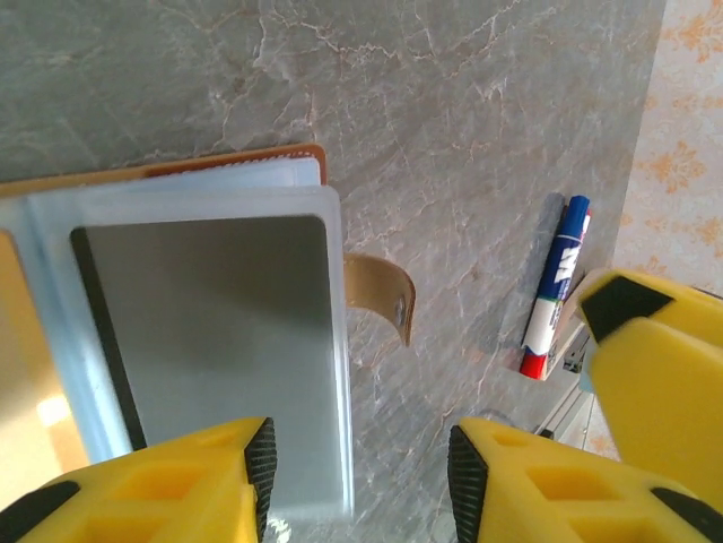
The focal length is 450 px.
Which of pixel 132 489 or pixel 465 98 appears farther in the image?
pixel 465 98

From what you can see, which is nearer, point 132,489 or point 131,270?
point 132,489

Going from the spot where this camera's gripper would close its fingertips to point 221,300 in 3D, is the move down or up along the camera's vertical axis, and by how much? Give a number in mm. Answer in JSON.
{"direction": "up", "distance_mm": 28}

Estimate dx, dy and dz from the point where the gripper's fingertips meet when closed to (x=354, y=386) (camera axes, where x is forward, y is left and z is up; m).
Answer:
(0.105, 0.002, -0.016)

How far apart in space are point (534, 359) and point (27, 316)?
348 millimetres

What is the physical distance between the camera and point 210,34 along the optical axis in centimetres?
11.3

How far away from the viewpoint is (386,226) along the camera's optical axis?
18.8cm

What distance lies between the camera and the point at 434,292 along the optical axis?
0.231 metres

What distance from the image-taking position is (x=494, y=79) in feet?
0.737

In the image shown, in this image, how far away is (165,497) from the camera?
72 millimetres

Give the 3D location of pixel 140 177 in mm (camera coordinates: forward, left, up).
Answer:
(107, 52, 23)

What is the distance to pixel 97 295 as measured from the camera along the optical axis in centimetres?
10.0

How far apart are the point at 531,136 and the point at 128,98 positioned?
240mm

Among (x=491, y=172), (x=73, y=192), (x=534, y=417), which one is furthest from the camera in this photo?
(x=534, y=417)

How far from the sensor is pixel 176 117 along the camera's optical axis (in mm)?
112

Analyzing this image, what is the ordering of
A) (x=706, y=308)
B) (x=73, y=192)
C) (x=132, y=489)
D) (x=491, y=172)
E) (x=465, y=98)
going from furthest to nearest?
(x=491, y=172)
(x=465, y=98)
(x=706, y=308)
(x=73, y=192)
(x=132, y=489)

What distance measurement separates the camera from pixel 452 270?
0.240 metres

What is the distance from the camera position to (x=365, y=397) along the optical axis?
207mm

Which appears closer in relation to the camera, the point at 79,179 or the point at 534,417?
the point at 79,179

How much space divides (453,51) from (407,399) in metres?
0.171

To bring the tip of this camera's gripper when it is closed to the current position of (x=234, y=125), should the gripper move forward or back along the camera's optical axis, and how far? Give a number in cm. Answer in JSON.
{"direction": "forward", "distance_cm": 3.1}

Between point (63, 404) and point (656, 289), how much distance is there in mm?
152

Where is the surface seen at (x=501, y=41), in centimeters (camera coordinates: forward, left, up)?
(22.0, -7.2, 11.5)

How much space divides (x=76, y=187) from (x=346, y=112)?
0.295 ft

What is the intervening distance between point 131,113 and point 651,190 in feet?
1.928

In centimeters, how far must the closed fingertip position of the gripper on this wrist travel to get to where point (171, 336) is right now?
5.3

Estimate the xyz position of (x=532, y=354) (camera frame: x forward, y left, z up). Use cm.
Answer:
(35.9, -14.3, -6.6)
